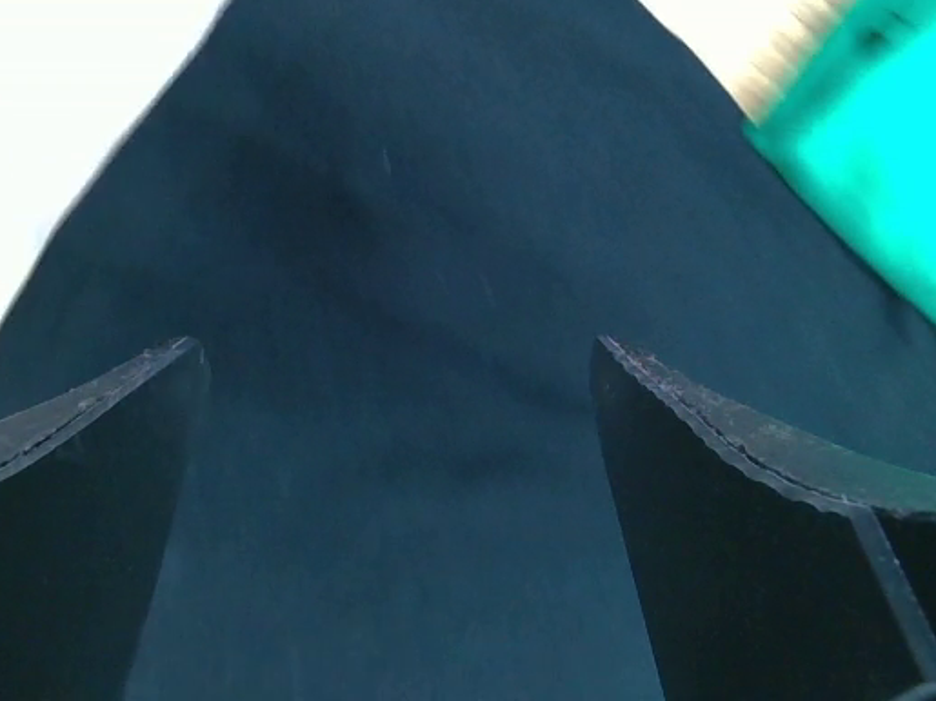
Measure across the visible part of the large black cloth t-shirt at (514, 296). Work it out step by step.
Real size ≈ 22.8 cm
Endpoints: (151, 615), (733, 105)
Size in pixels = √((733 − 151)² + (615 − 105)²) = 774 px
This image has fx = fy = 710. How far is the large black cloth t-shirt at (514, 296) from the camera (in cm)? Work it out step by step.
Depth = focal length × real size / size in pixels = 710 × 22.8 / 774 = 20.9 cm
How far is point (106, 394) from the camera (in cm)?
11.0
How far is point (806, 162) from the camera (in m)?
0.209
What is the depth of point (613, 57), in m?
0.202
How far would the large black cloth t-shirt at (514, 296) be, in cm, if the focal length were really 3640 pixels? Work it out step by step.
Depth = focal length × real size / size in pixels = 3640 × 22.8 / 774 = 107.2 cm
